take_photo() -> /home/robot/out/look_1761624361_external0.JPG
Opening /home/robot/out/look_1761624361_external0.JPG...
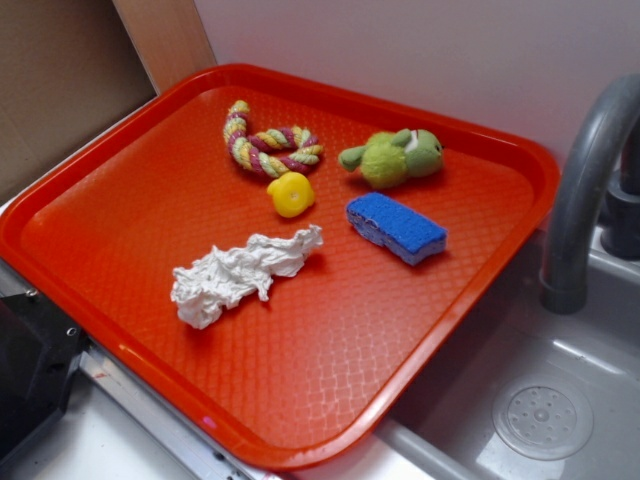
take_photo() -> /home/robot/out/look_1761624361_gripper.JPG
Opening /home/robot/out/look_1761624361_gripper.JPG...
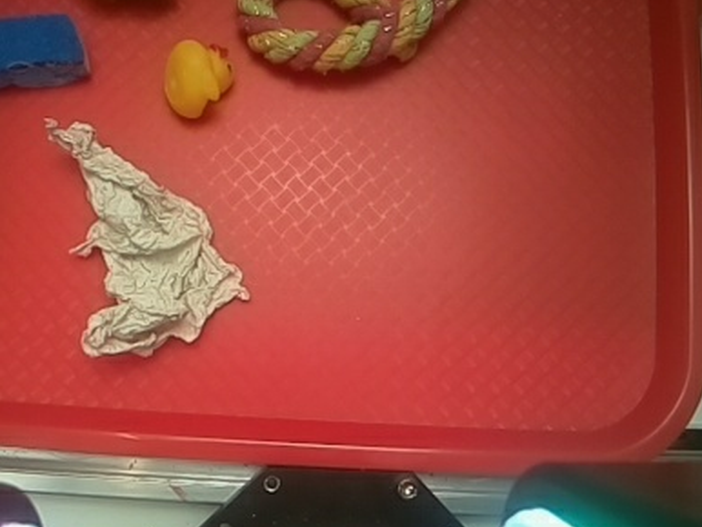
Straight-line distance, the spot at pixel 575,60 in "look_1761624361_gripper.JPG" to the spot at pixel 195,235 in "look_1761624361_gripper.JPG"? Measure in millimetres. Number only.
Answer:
208
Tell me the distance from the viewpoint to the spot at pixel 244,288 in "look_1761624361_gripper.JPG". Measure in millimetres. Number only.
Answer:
280
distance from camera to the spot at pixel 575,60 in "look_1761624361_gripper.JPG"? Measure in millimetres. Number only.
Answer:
318
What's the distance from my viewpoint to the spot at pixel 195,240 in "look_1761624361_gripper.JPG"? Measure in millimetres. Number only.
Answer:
274
